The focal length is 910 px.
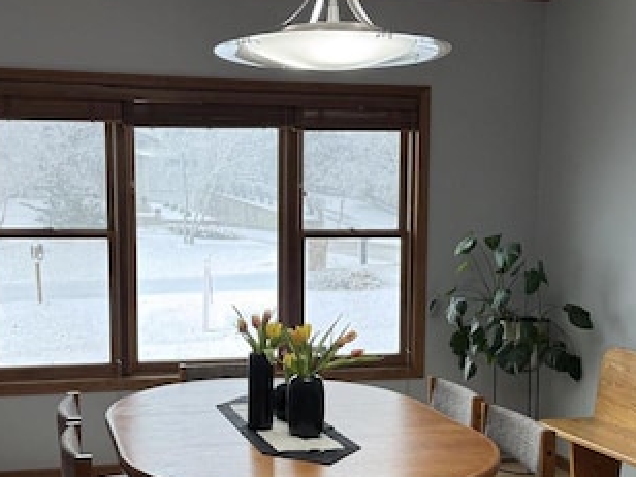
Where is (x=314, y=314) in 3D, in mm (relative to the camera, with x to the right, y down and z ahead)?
(-20, 437, 5133)

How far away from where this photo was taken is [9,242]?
4619mm

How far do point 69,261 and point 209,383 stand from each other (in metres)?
1.51

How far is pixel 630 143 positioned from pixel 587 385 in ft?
4.31

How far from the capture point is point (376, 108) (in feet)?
16.8

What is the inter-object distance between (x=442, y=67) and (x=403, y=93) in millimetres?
282

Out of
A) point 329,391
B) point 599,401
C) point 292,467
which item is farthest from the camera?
point 599,401

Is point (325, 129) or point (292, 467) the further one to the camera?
point (325, 129)

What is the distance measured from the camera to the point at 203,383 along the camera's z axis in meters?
3.56

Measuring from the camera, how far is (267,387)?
111 inches

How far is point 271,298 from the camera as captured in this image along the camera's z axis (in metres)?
5.04

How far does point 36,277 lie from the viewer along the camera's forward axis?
15.4 feet

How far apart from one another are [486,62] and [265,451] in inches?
132

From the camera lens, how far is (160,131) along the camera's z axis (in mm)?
4834

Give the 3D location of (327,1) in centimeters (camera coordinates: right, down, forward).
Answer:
(3, -75, 294)

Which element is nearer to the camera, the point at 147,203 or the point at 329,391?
the point at 329,391

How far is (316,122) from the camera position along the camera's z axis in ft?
16.5

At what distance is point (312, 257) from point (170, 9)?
1.52 meters

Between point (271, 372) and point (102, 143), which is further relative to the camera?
point (102, 143)

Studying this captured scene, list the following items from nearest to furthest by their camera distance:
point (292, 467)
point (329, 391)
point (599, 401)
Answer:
point (292, 467), point (329, 391), point (599, 401)

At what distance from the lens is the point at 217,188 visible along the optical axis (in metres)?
4.94

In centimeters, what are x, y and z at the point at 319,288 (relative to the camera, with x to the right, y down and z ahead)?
(0, 28, 513)

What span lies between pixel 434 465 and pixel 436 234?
284cm
